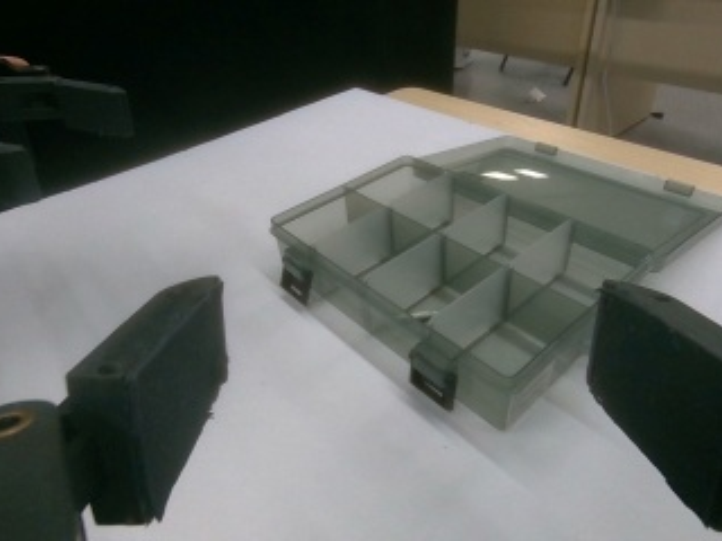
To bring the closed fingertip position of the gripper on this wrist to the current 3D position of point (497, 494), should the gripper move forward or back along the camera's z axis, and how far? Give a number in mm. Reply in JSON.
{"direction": "forward", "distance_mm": 97}

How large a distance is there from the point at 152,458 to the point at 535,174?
41.5 centimetres

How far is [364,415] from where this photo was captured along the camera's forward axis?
0.811ft

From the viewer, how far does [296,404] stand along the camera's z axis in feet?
0.840

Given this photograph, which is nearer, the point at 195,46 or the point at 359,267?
the point at 359,267

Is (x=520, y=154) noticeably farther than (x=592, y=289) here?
Yes

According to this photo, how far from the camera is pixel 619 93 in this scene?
174.4 centimetres

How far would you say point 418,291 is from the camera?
0.304 metres

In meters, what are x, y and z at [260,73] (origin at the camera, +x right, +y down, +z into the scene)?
(-0.216, -0.424, 1.052)

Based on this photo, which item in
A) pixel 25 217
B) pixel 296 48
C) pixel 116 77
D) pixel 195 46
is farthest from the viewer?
pixel 296 48

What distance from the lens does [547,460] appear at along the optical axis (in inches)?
8.64

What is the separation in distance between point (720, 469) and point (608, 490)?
0.563ft

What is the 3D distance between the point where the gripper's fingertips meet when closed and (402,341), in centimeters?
15.0

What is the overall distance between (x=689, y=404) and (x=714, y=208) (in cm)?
35.7

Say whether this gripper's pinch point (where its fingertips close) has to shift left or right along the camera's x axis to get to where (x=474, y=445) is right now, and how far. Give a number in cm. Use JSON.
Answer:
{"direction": "right", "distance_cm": 4.4}

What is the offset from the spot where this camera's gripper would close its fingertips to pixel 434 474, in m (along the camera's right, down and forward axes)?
(0.024, 0.085, 0.107)

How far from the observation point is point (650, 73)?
1478 millimetres

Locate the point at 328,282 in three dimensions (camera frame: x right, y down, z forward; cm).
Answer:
(-2.0, 0.7, 29.5)

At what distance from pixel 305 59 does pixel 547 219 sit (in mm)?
950

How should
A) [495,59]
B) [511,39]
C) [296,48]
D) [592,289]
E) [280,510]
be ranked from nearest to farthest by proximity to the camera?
[280,510], [592,289], [296,48], [511,39], [495,59]

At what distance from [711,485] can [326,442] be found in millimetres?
193

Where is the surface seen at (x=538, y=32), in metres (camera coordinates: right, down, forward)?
(0.607, -0.816, 1.671)

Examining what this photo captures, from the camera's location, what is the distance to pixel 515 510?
0.668 ft

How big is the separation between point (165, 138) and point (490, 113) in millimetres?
673

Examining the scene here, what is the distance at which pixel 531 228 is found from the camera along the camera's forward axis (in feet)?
1.095

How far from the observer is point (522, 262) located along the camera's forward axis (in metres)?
0.273

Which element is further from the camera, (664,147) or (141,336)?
(664,147)
